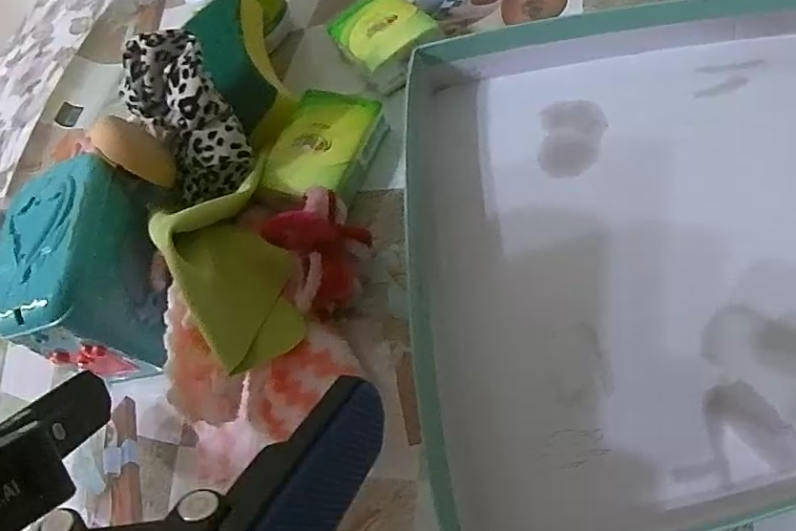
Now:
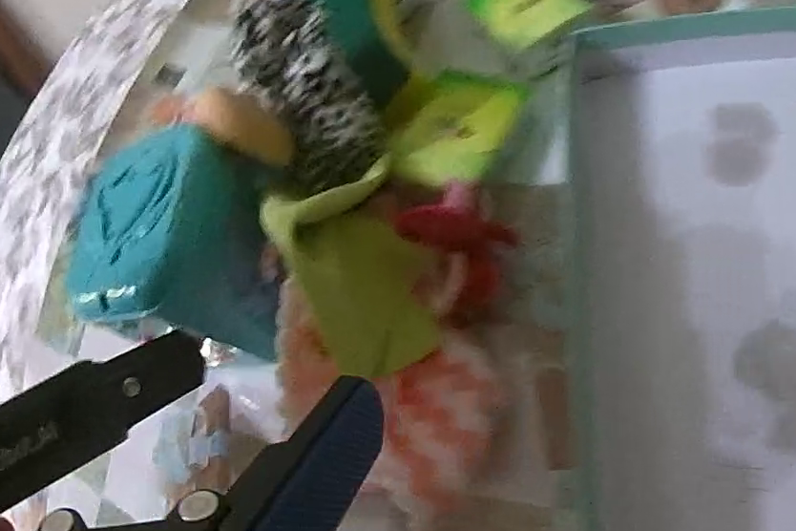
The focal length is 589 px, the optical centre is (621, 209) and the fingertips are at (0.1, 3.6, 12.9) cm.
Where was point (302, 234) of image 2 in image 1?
[179, 241]
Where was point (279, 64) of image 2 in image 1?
[159, 94]
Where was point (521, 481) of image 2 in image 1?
[386, 458]
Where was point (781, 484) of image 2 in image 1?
[618, 445]
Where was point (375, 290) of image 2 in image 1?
[247, 291]
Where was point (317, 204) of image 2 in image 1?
[193, 215]
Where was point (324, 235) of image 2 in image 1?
[200, 242]
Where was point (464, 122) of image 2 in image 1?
[323, 137]
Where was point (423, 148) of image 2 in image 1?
[287, 163]
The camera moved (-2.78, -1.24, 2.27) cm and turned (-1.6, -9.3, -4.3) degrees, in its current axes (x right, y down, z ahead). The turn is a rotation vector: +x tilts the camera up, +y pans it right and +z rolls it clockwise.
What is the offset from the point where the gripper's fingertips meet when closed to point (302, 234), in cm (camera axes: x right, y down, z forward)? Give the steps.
Match in image 1: (179, 241)
Lens distortion: significant, but it mostly cancels in the depth
Corrected for the turn = (179, 241) rotated by (1.6, 9.3, 4.3) degrees = (313, 196)
Shift in y = 196 - 234 = -38 px
Pixels from centre = 196 - 209 = -13 px
Depth = (focal length * move down - pixels from centre * move ahead) / shift = (589 * (-1.24) - (-13) * 2.27) / (-38) = (-730.36 - (-29.51)) / (-38) = -700.85 / (-38) = 18.4 cm
Right of the camera: about -11.2 cm
Down from the camera: about 0.9 cm
From the fingertips = (right, down, depth) - fingertips = (-11.2, 0.9, 18.4) - (0.1, 3.6, 12.9) = (-11.3, -2.7, 5.5) cm
Is that point where the fingertips would close? no
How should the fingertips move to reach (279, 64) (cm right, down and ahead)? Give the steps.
Match in image 1: (159, 94)
Lens distortion: too large to triangulate
Depth: about 19.9 cm
Right of the camera: about -13.5 cm
Down from the camera: about -5.7 cm
From the fingertips = (right, down, depth) - fingertips = (-13.5, -5.7, 19.9) - (0.1, 3.6, 12.9) = (-13.6, -9.3, 7.0) cm
Is that point where the fingertips would close? no
